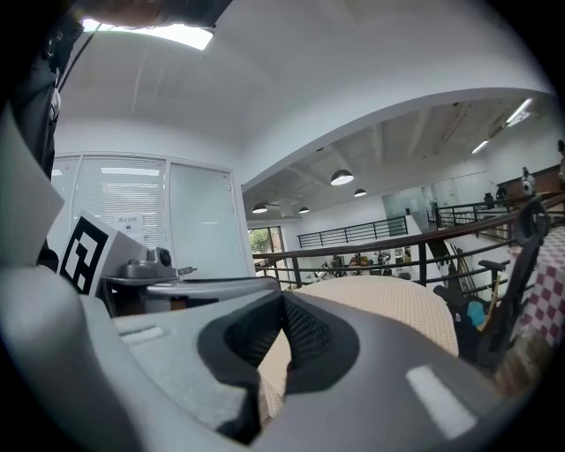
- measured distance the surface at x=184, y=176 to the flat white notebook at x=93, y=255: Not found.
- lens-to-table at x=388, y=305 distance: 0.5 meters.
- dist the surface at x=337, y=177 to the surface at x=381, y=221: 5.2 meters.
